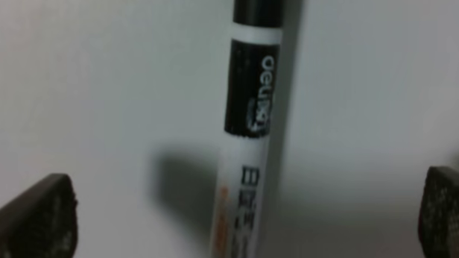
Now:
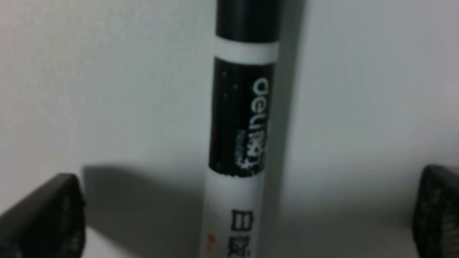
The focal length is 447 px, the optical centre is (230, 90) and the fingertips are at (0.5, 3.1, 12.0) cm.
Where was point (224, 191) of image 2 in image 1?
[236, 149]
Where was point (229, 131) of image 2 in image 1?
[242, 99]
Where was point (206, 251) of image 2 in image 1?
[220, 204]
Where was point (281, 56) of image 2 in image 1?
[284, 42]
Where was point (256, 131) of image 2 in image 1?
[263, 100]
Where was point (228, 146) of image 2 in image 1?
[241, 112]
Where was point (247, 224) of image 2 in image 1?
[254, 180]
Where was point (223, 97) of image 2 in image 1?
[238, 71]
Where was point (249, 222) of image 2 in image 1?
[256, 178]
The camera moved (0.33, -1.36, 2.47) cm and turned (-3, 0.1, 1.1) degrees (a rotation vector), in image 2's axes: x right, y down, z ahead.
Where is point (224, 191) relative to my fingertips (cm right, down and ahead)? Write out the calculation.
In image 1: (236, 149)
Lens distortion: small
Without the rotation = (236, 149) rotated by (3, -0.1, -1.1) degrees = (236, 125)
Disparity in y = 125 − 191 = -66 px
Pixels from centre = 125 − 90 = 35 px
Depth = (focal length × move down − pixels from centre × move ahead) ÷ disparity = (447 × (-1.36) − 35 × 2.47) ÷ (-66) = (-607.92 − 86.45) ÷ (-66) = -694.37 ÷ (-66) = 10.5 cm
Right of the camera = (x − centre x) × depth ÷ focal length = (224 − 230) × 10.5 ÷ 447 = -0.1 cm
Down from the camera = (y − centre y) × depth ÷ focal length = (191 − 90) × 10.5 ÷ 447 = 2.4 cm
Offset = (right, down, depth) − fingertips = (-0.1, 2.4, 10.5) − (0.5, 3.1, 12.0) = (-0.6, -0.7, -1.5) cm
Would closing now pinch that exact spot? maybe
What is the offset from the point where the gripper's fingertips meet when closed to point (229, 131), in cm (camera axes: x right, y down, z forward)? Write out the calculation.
In image 1: (242, 99)
Lens distortion: small
Without the rotation = (242, 99) rotated by (3, -0.1, -1.1) degrees = (241, 75)
Disparity in y = 75 − 131 = -56 px
Pixels from centre = 75 − 90 = -15 px
Depth = (focal length × move down − pixels from centre × move ahead) ÷ disparity = (447 × (-1.36) − (-15) × 2.47) ÷ (-56) = (-607.92 − (-37.05)) ÷ (-56) = -570.87 ÷ (-56) = 10.2 cm
Right of the camera = (x − centre x) × depth ÷ focal length = (229 − 230) × 10.2 ÷ 447 = 0.0 cm
Down from the camera = (y − centre y) × depth ÷ focal length = (131 − 90) × 10.2 ÷ 447 = 0.9 cm
Offset = (right, down, depth) − fingertips = (0.0, 0.9, 10.2) − (0.5, 3.1, 12.0) = (-0.5, -2.2, -1.8) cm
Would closing now pinch that exact spot? no
